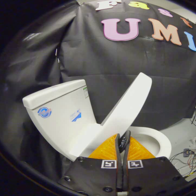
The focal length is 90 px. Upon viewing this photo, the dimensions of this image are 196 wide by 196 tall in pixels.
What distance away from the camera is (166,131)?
2.439 feet

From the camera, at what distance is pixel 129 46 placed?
0.53 meters

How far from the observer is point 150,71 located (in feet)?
1.86

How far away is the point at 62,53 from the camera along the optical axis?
2.006 feet

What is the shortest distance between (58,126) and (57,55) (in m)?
0.63

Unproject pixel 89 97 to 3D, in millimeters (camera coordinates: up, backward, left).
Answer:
(9, -734, 72)

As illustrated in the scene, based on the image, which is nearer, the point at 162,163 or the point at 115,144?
the point at 162,163

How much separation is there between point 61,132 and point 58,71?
19.85 inches

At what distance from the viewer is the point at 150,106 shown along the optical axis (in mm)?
678

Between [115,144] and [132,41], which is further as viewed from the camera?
[132,41]

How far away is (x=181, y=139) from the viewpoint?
0.55 metres

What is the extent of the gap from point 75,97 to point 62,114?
0.12m

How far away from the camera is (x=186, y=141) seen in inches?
19.15

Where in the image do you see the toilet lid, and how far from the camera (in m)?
[125,108], 0.121 m

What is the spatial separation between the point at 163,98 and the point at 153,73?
284 mm

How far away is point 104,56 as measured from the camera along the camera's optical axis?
1.963 ft

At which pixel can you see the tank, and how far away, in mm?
(61, 114), 337 mm

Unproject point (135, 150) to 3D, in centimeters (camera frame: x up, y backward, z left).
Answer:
(-7.0, -7.9, -3.8)

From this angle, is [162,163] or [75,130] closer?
[162,163]
